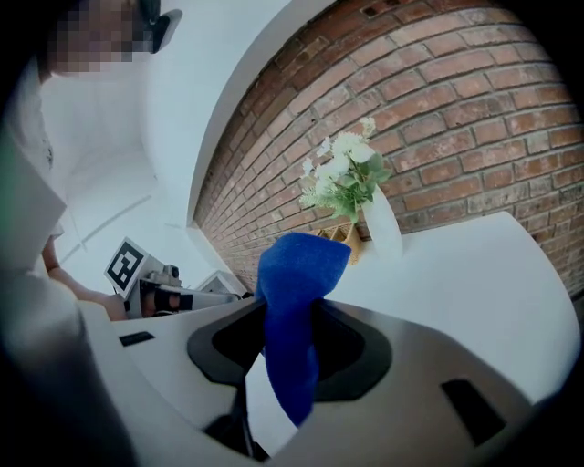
Need depth of pixel x=297, y=132 from the camera. (in inches) A rough figure will do. Leave out the unit.

16

Need depth of pixel x=187, y=290 from the camera. (in inches) A rough figure will do. Leave out the unit.

5

Need depth of pixel x=282, y=154 from the camera. (in inches) A rough figure will do. Leave out the unit.

19

Need depth of pixel x=171, y=300 from the camera. (in inches) A rough figure will do. Leave out the unit.

5

Need depth of pixel x=266, y=242 from the camera. (in inches) A rough figure will do. Leave out the unit.

35

Need depth of pixel x=392, y=191 from the camera. (in inches) A rough figure will do. Leave out the unit.

13

Please compute the straight-line distance between pixel x=282, y=154 and pixel x=392, y=191. (in inches) A rough figure will do. Leave out the unit.

16

